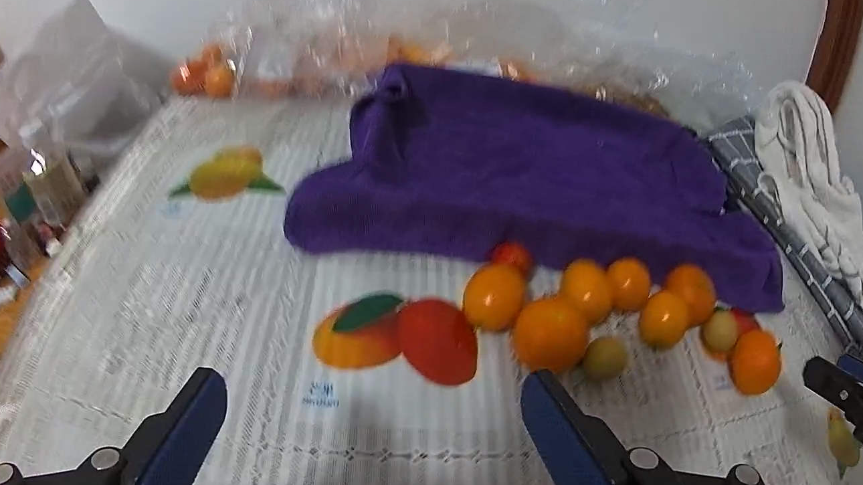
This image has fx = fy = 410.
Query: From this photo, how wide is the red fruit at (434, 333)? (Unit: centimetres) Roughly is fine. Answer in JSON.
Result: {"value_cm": 4}
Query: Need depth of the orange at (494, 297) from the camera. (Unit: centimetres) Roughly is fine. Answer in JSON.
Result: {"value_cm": 19}
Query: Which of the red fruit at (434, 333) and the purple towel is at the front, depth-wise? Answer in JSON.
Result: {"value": "red fruit"}
